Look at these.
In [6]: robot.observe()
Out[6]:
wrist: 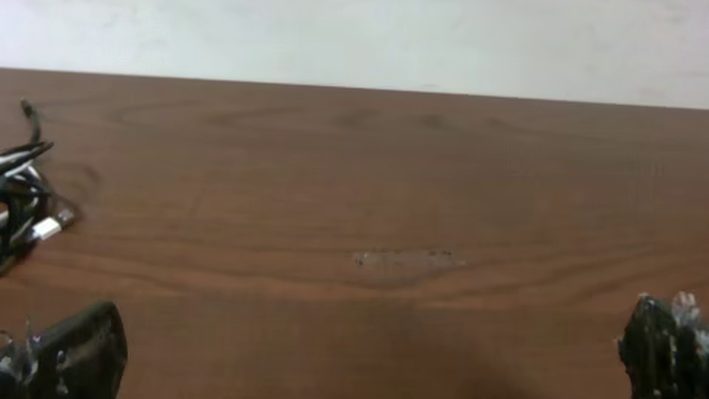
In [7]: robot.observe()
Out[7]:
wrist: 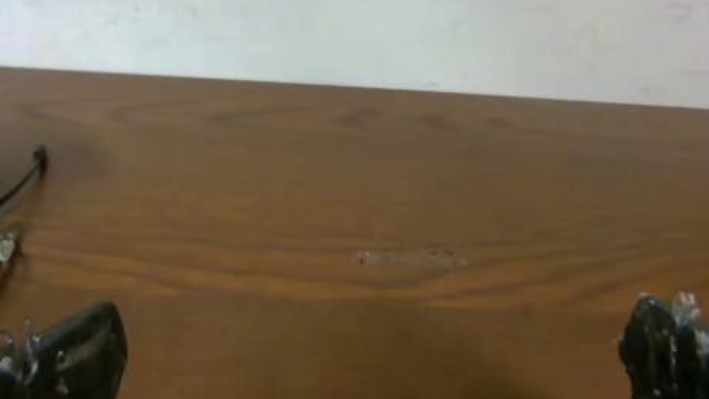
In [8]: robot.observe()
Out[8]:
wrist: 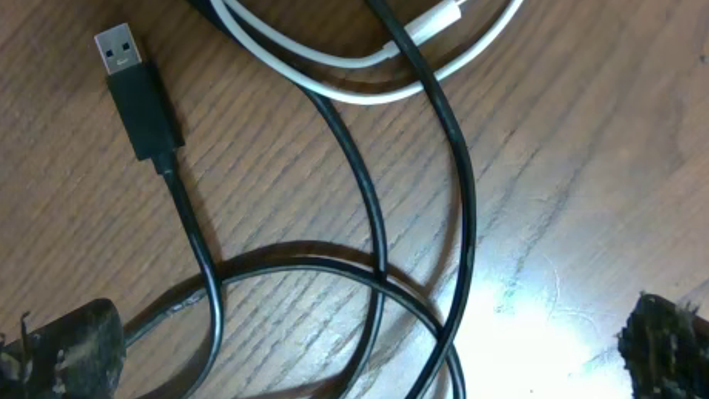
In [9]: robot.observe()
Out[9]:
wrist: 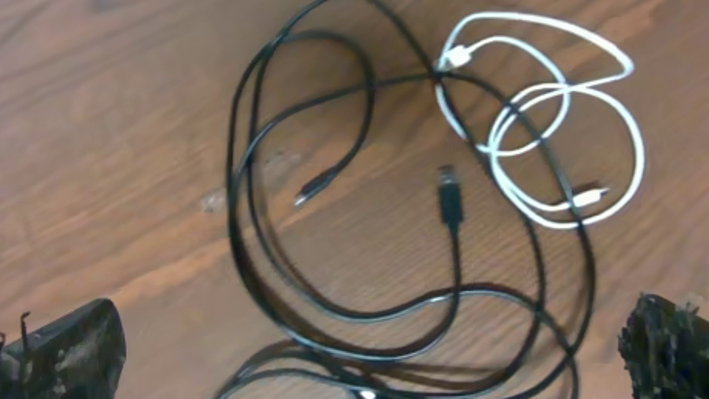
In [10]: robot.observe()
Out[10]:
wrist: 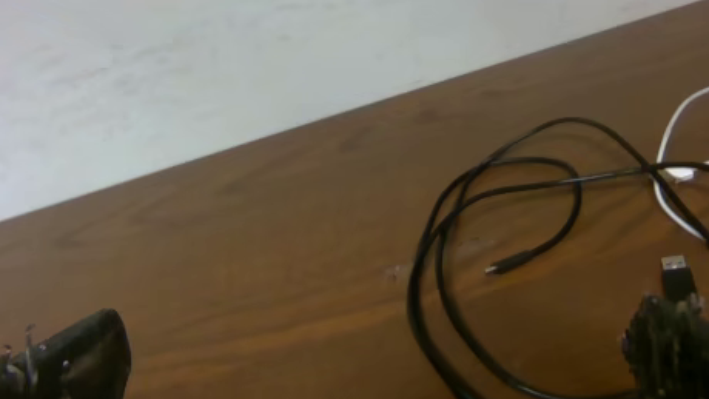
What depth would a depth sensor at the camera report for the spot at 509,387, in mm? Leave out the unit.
263

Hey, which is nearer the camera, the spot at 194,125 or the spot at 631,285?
spot at 631,285

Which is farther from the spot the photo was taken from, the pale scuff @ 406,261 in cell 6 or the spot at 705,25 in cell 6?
spot at 705,25 in cell 6

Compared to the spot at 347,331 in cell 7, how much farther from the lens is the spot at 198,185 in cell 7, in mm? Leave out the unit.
121

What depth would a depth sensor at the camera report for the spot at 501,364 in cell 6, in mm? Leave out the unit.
297

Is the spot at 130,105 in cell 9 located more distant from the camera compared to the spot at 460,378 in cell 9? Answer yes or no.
yes

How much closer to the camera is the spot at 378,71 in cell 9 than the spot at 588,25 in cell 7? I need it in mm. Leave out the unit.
156

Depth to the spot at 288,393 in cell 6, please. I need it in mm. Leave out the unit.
276

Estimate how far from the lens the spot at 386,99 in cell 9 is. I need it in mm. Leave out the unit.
373

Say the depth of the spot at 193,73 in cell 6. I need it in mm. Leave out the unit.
583

